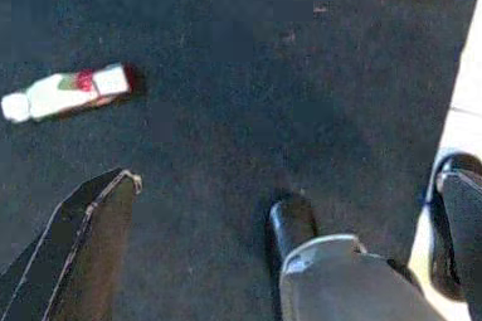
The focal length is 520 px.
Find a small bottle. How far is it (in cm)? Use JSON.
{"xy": [63, 91], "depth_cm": 61.7}
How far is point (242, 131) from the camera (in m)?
0.656
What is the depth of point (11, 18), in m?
0.634
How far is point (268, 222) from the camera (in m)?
0.654
